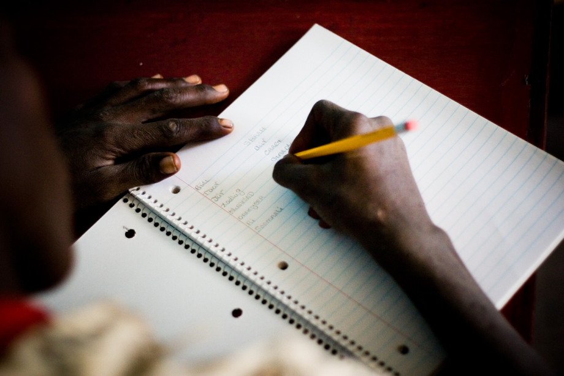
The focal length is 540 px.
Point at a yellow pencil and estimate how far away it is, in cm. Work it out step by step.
Position in the image: (357, 141)
Endpoints: (295, 156), (417, 124)
Size in the image = √((417 − 295)² + (156 − 124)²) = 126 px
Physical size ≈ 9.8 cm
Depth = focal length × physical size ÷ size in the image = 540 × 9.8 ÷ 126 = 42.0 cm
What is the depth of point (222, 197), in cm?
47.5
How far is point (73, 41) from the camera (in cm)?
59.4
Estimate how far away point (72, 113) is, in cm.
55.0
